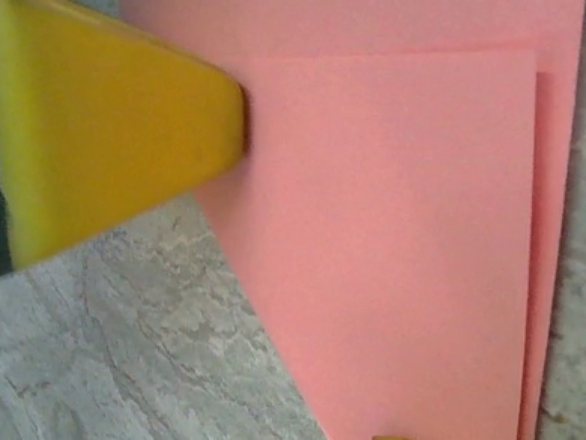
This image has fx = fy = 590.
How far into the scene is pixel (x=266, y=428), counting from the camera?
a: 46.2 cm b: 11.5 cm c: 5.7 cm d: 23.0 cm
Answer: b: 11.5 cm
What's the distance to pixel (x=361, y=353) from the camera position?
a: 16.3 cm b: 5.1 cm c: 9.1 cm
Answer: c: 9.1 cm
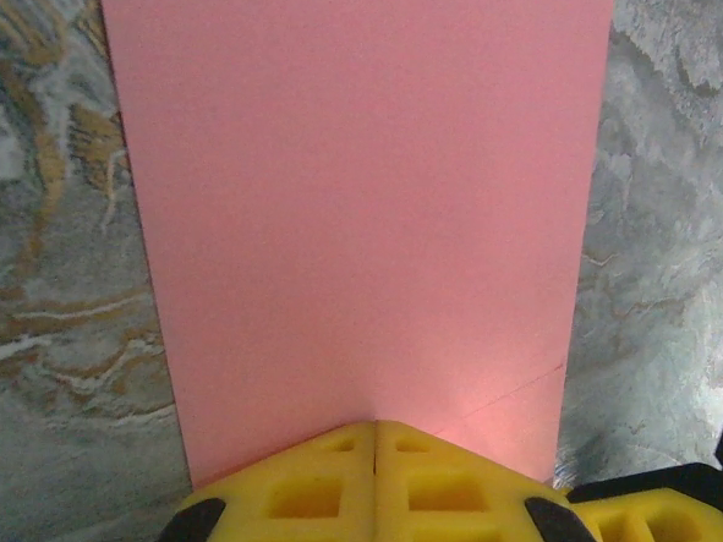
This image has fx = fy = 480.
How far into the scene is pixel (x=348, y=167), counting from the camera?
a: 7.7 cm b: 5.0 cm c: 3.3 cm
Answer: a: 7.7 cm
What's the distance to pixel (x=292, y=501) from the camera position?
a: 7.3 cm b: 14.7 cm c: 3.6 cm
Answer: a: 7.3 cm
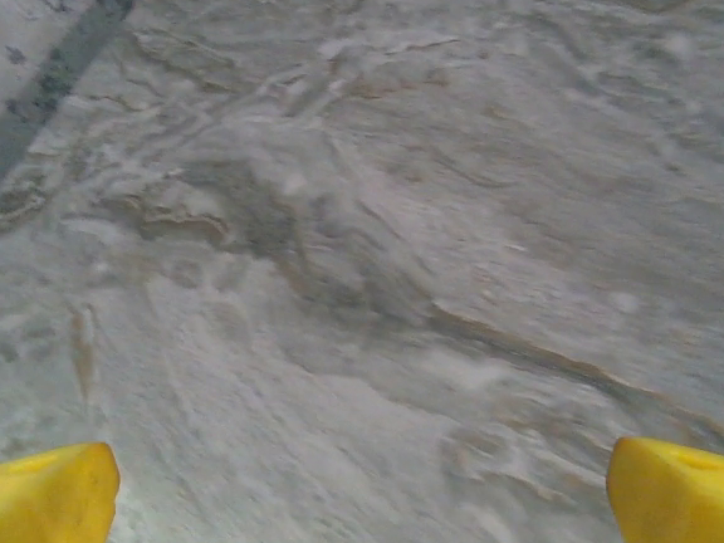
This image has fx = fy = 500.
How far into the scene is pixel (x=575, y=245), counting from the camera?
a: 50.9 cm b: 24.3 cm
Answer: b: 24.3 cm
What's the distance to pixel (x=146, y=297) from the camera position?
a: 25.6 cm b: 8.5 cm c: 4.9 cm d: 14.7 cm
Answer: a: 25.6 cm
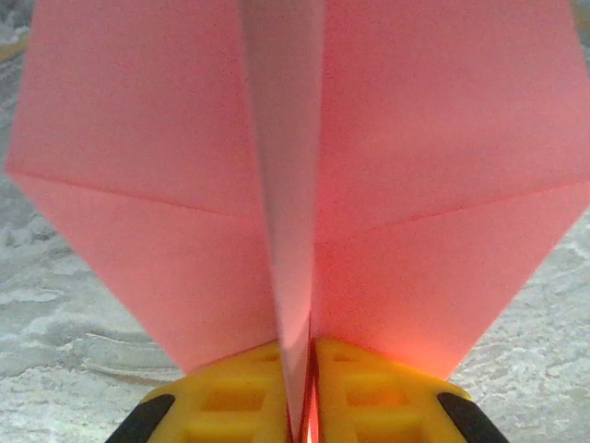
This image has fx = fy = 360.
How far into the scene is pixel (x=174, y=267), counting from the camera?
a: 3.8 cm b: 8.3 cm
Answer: b: 8.3 cm
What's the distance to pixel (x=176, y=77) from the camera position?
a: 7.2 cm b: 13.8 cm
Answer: a: 7.2 cm
